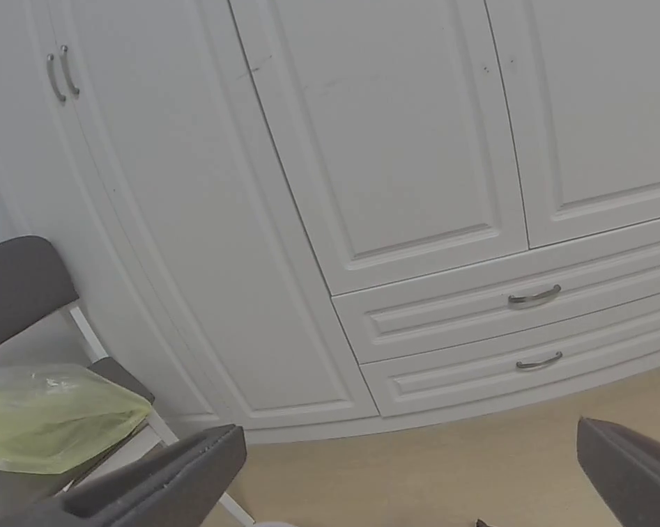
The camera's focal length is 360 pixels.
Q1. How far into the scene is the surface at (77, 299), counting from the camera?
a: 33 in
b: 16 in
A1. a

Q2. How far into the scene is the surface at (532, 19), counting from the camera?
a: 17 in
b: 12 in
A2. a

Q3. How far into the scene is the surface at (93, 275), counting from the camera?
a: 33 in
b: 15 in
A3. a

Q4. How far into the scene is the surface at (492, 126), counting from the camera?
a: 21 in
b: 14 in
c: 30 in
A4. a

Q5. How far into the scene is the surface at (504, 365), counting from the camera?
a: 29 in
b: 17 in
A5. a

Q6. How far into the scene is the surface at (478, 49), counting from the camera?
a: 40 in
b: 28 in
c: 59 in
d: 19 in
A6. d

